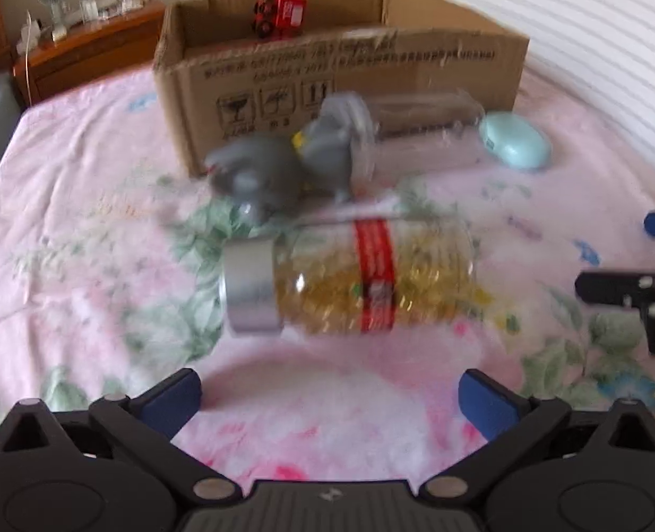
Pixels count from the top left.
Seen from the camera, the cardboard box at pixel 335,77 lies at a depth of two hundred eleven millimetres.
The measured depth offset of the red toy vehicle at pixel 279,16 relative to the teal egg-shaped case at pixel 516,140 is one hundred four millimetres.
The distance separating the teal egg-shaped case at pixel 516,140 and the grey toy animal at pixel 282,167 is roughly one hundred sixty-four millimetres.
